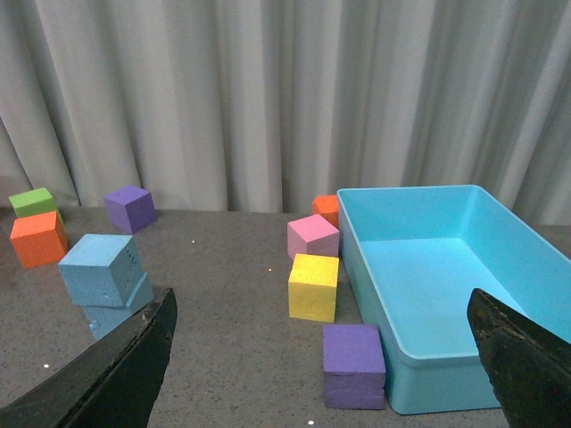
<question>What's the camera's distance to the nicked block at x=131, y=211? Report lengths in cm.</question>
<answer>It's roughly 63 centimeters from the lens.</answer>
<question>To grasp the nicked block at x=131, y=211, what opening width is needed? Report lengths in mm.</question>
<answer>About 84 millimeters across.</answer>
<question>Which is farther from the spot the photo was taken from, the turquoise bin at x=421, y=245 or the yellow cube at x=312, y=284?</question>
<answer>The more distant is the turquoise bin.</answer>
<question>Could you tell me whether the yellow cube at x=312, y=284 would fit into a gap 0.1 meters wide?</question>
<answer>yep</answer>
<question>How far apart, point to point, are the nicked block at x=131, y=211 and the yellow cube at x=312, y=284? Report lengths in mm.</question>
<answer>Best guess: 376 millimeters.</answer>
